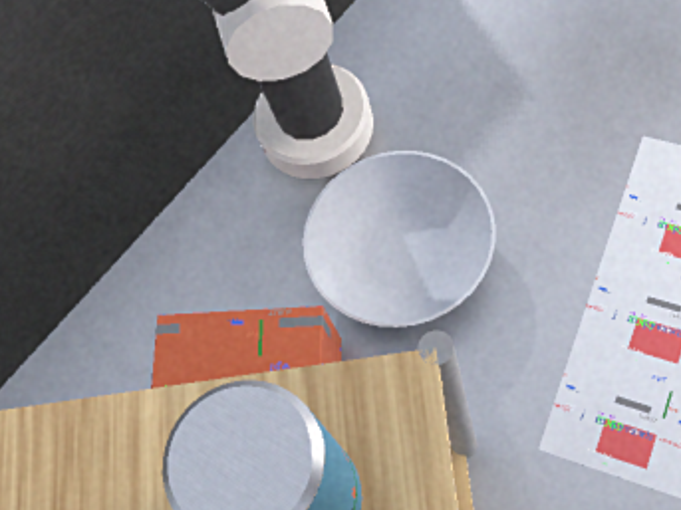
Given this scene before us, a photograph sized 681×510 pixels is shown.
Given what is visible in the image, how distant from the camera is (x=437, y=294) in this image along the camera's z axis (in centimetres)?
80.6

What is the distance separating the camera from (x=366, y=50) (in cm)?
93.2

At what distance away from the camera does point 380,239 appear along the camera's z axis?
843 mm

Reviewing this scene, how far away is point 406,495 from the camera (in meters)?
0.502

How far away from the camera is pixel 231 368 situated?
2.410ft

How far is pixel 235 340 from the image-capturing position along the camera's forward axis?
29.27 inches

